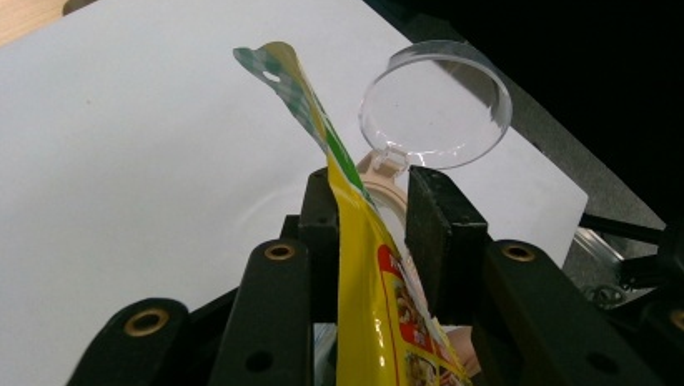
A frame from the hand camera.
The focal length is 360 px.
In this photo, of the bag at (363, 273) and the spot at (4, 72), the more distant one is the spot at (4, 72).
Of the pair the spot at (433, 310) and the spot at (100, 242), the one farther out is the spot at (100, 242).
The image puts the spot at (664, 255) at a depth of 34.9cm.
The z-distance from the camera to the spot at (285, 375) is 4.7cm.
